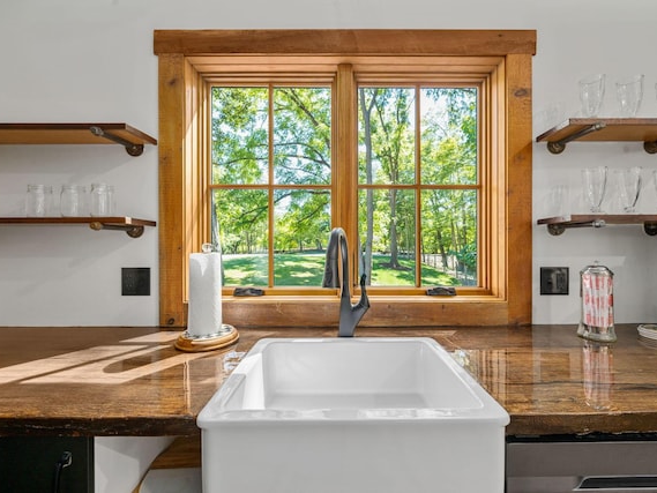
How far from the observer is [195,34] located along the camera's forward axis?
156 centimetres

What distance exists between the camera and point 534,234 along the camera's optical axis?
5.08 ft

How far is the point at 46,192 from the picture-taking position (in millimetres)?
1559

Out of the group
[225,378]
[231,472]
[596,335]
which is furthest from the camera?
[596,335]

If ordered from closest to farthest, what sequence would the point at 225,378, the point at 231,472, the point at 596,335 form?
the point at 231,472
the point at 225,378
the point at 596,335

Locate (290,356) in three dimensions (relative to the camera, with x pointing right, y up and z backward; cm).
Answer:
(-12, -36, -131)

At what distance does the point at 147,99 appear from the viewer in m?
1.59

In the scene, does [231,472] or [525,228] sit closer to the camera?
[231,472]

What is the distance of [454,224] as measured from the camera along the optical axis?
1.74 metres

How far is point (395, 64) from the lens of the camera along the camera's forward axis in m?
1.63

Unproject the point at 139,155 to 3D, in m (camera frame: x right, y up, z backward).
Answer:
(-0.74, 0.36, -1.59)

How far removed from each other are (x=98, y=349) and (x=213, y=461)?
2.54 feet

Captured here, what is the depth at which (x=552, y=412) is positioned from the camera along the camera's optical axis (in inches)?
31.2

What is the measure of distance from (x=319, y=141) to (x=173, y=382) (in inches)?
44.6

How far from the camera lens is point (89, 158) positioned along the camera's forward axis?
5.24ft

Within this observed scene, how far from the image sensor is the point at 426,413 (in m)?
0.75

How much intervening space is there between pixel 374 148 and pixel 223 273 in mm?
851

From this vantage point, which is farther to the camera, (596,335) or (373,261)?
(373,261)

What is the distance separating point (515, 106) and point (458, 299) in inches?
31.0

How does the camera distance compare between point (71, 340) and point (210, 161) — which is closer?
point (71, 340)

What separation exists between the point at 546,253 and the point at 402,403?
0.85 metres

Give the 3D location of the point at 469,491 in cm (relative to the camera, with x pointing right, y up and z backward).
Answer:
(26, -46, -74)

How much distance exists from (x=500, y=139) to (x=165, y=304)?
4.88 ft
